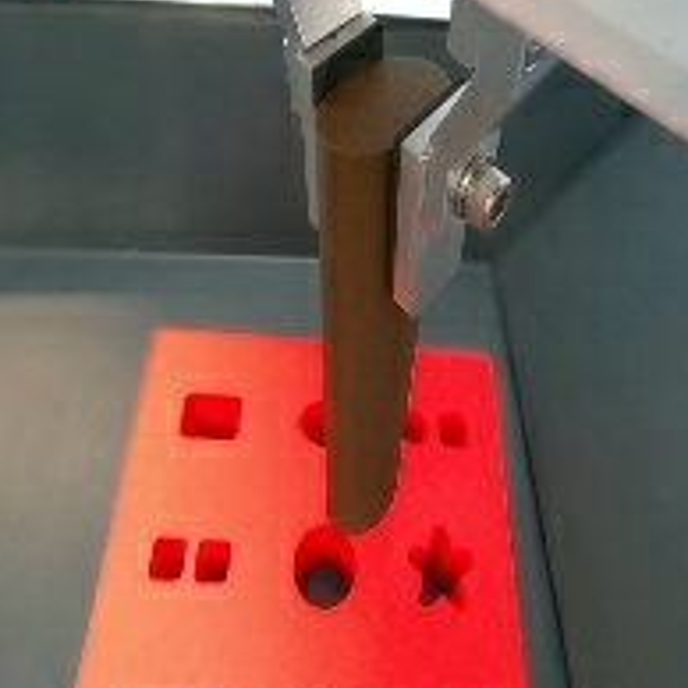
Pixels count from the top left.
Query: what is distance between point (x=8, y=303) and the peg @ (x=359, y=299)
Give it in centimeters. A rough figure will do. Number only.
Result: 39
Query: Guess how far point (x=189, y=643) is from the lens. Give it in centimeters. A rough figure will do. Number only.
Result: 29
